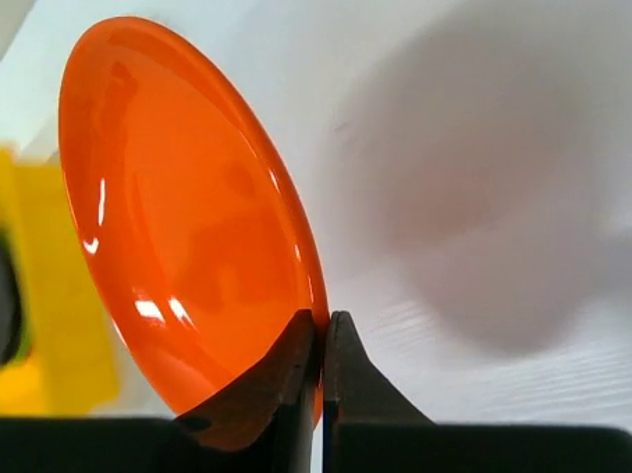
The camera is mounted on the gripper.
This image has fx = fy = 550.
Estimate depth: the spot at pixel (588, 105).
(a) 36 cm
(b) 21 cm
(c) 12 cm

b

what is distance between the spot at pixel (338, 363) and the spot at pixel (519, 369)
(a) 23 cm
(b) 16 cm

b

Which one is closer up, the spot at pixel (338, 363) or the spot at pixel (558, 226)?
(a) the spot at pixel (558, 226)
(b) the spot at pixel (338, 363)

b

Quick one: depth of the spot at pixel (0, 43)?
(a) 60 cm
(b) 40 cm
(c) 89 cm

a

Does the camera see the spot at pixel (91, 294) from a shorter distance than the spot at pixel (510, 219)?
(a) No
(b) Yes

a

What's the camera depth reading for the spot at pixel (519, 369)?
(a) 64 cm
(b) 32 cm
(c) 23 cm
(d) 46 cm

c

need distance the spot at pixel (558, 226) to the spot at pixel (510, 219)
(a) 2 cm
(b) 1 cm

a

